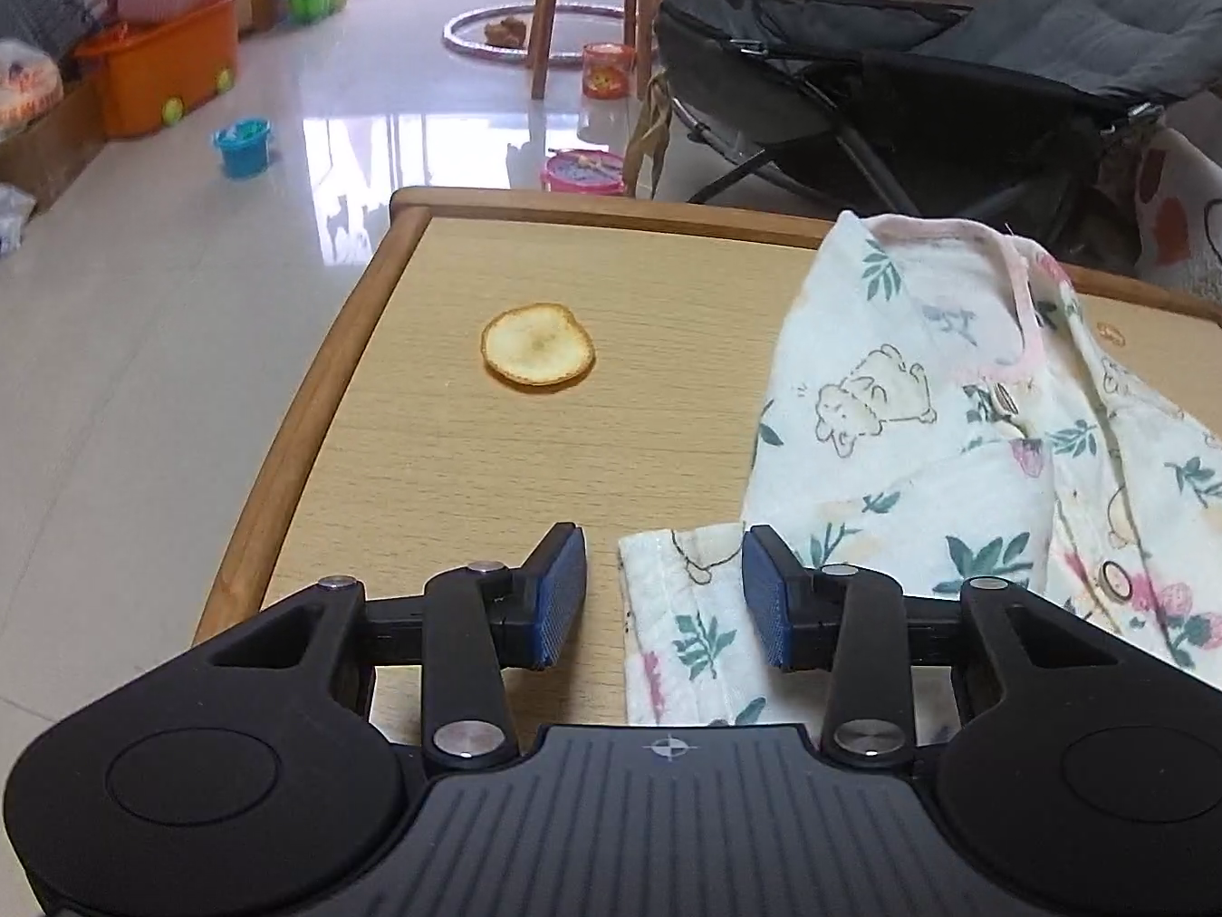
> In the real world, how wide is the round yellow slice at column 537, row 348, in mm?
I'd estimate 40 millimeters.
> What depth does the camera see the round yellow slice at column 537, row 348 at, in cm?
I'd say 23.4 centimeters.
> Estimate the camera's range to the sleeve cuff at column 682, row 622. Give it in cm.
Roughly 15.6 centimeters from the viewpoint.
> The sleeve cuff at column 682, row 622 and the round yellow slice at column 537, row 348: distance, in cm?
About 11.5 centimeters.
